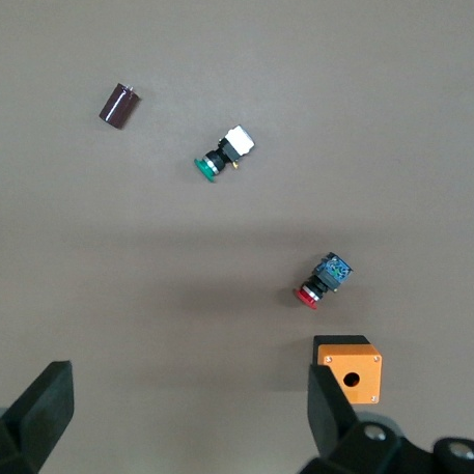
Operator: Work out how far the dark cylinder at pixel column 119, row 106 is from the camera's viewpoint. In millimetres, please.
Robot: 515 millimetres
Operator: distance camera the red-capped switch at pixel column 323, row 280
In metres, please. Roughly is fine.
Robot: 0.55 metres
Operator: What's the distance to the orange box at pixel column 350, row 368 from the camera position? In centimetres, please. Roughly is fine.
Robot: 53 centimetres
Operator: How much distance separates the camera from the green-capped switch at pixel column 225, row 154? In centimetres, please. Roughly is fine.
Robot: 52 centimetres
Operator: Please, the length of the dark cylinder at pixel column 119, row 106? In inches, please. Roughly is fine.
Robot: 2 inches
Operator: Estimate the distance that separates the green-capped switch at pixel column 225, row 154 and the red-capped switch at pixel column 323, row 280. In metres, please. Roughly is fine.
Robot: 0.22 metres
